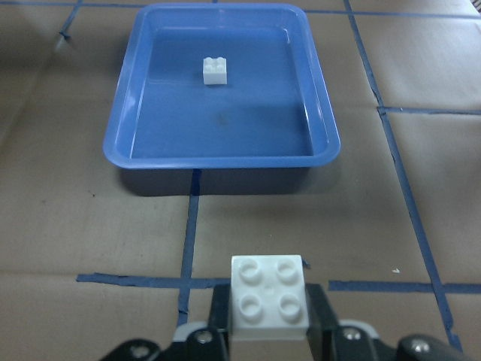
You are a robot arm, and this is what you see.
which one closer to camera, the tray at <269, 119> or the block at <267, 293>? the block
